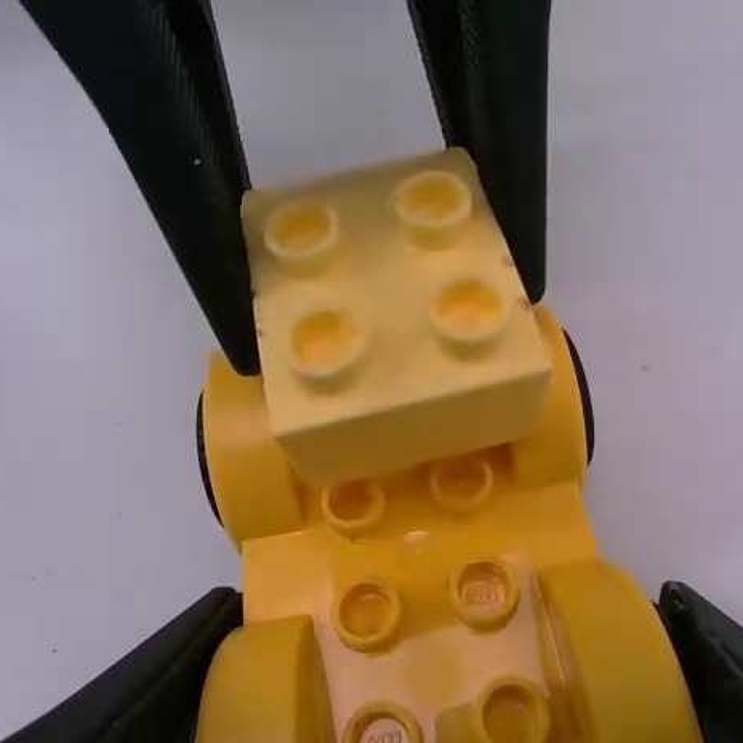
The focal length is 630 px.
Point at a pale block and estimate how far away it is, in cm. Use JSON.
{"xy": [394, 305], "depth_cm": 7.5}
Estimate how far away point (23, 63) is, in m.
0.200
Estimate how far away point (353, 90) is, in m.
0.184
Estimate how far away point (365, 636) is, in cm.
8.0
